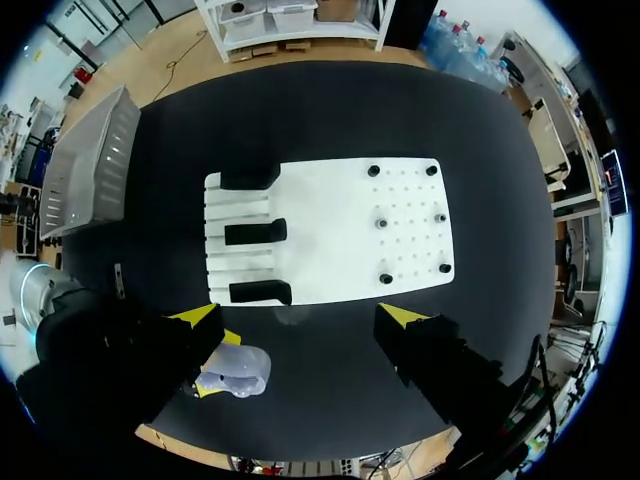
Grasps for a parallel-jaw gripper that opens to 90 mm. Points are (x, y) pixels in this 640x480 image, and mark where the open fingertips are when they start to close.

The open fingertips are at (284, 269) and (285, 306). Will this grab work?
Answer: Yes

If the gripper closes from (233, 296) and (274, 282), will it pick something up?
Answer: No

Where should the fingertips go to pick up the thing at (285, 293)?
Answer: [[261, 269], [265, 308]]

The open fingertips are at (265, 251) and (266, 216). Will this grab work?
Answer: Yes

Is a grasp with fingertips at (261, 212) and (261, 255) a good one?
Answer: Yes

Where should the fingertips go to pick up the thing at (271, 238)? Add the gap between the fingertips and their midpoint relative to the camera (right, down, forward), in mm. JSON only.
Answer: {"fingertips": [[258, 214], [260, 254]], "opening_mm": 42, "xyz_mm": [-50, 1, 216]}

